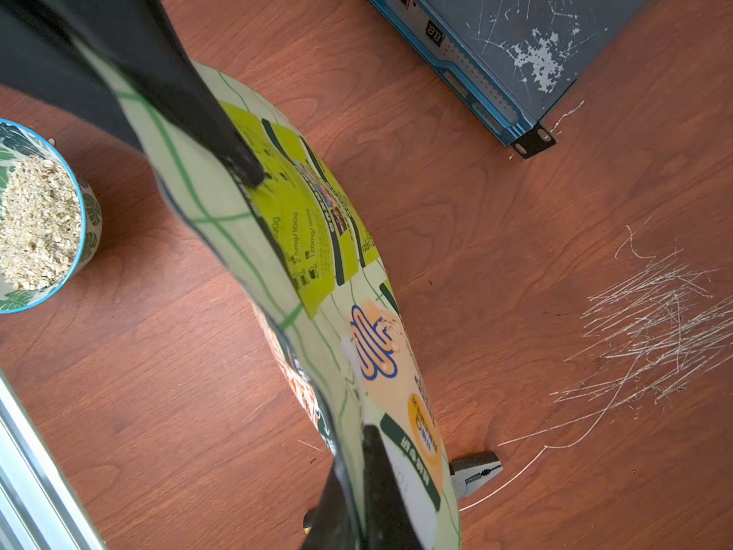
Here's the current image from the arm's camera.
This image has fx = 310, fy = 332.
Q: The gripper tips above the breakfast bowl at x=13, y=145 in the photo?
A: No.
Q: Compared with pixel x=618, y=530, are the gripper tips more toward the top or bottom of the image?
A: Top.
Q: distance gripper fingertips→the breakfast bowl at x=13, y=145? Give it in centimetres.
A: Around 31.0 centimetres.
